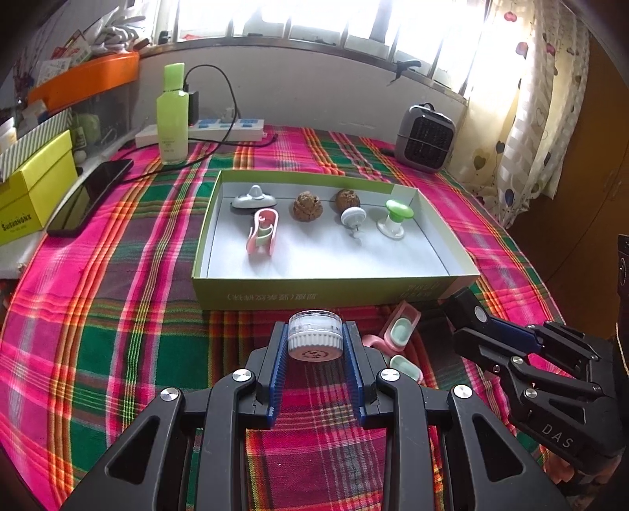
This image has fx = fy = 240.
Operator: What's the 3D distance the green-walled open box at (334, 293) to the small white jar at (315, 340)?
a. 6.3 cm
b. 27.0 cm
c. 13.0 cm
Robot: a.
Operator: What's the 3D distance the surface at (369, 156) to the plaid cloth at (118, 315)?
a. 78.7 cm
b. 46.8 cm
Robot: b.
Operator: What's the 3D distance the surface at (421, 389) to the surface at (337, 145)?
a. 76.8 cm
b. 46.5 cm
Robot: b.
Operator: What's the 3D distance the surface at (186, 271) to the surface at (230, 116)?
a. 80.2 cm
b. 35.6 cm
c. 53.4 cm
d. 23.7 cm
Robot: b.
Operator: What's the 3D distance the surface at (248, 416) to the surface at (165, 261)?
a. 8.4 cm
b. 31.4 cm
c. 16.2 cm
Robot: c.
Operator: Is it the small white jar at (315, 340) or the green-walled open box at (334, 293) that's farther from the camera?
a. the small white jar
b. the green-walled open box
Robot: b.
